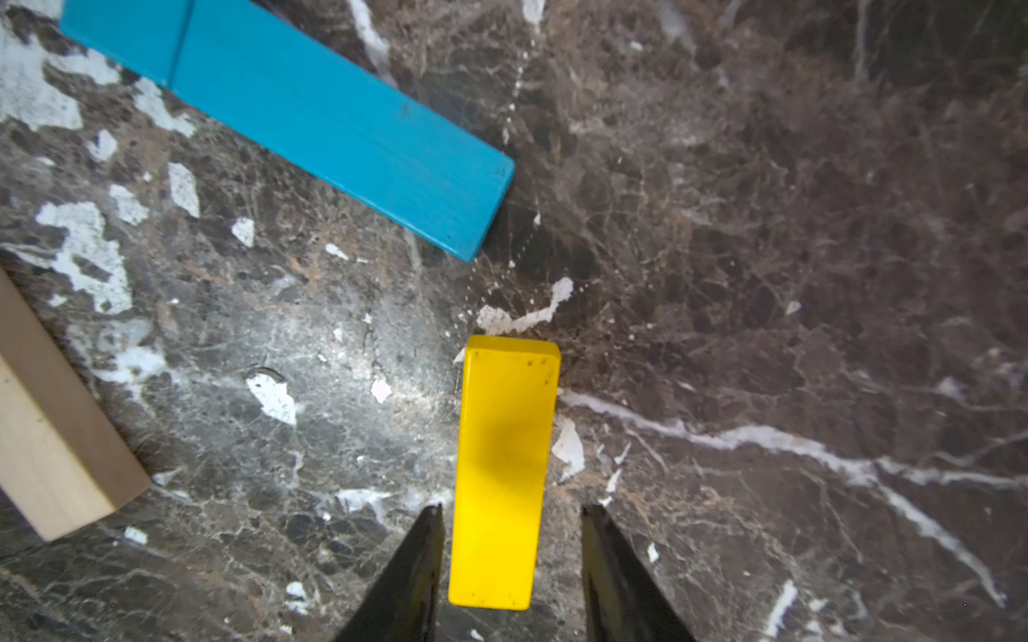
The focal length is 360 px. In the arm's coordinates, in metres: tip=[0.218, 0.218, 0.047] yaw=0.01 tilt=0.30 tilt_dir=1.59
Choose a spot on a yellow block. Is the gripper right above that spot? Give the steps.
Yellow block: pixel (506, 444)
Going straight down, the gripper lands at: (512, 492)
Error right in the image ≈ -0.002 m
Error up in the image ≈ 0.014 m
Image right, in the arm's axes = (cos(yaw), sin(yaw)) = (cos(0.01), sin(0.01)) = (1.000, 0.010)
Image up, in the arm's axes = (-sin(yaw), cos(yaw)) = (-0.010, 1.000)
Move = error right × image right + error up × image up = -0.002 × (1.000, 0.010) + 0.014 × (-0.010, 1.000) = (-0.002, 0.014) m
Target = tip + move = (0.218, 0.218) + (-0.002, 0.014) = (0.216, 0.232) m
Distance to move = √((-0.002)² + 0.014²) = 0.014 m
Lined up (within 0.02 m)? 0.014 < 0.02, so yes
